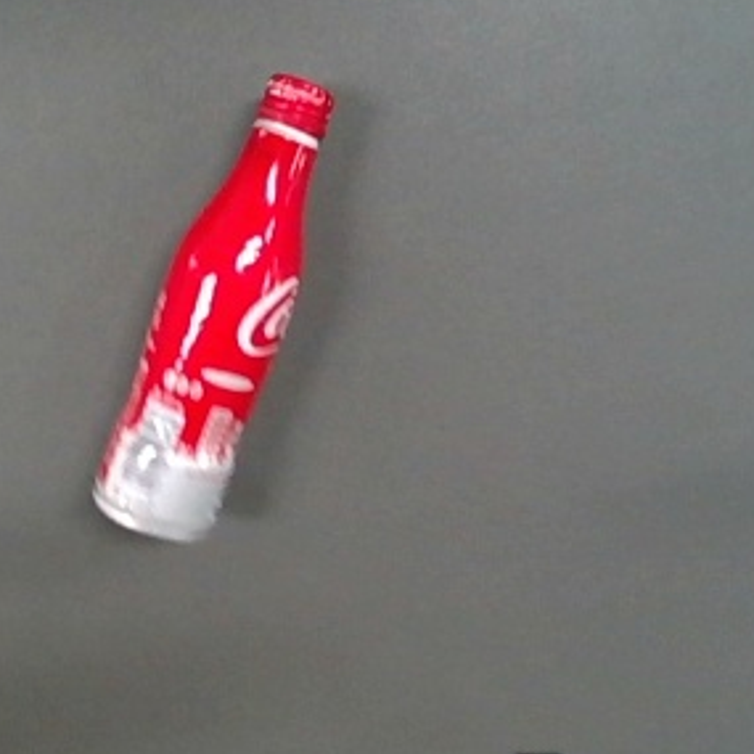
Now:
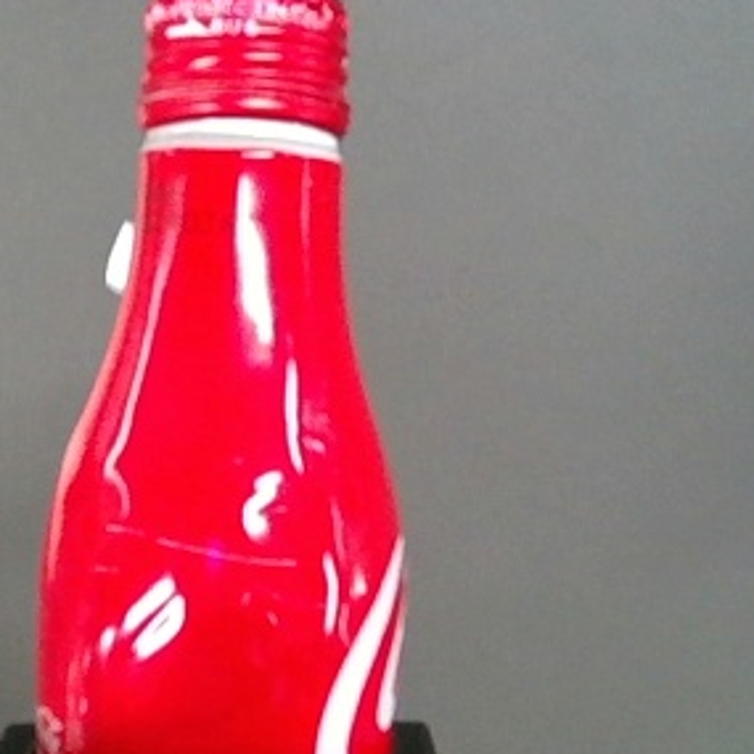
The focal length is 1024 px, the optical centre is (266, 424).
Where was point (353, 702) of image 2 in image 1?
moved
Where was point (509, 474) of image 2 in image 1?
[590, 661]
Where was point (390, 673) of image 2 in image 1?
moved
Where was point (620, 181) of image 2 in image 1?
[750, 359]
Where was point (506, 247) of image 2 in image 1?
[616, 417]
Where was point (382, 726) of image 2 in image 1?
moved
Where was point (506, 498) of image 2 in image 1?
[584, 686]
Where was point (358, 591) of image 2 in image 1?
moved
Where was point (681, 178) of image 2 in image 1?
out of view
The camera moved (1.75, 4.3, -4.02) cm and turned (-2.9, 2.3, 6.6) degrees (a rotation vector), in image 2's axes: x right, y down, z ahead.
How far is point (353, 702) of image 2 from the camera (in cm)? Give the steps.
In image 1: it moved, so can't triangulate
Estimated depth ≈ 12.3 cm
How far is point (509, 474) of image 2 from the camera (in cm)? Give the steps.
In image 1: (590, 661)
Lens distortion: small
Without the rotation = (590, 661) rotated by (2.9, -2.3, -6.6) degrees = (564, 569)
Shift in y = 569 − 474 = 95 px
Pixels from centre = 569 − 424 = 145 px
Depth = (focal length × move down − pixels from centre × move ahead) / shift = (1024 × 4.3 − 145 × (-4.02)) / 95 = (4403.2 − (-582.9)) / 95 = 4986.1 / 95 = 52.5 cm
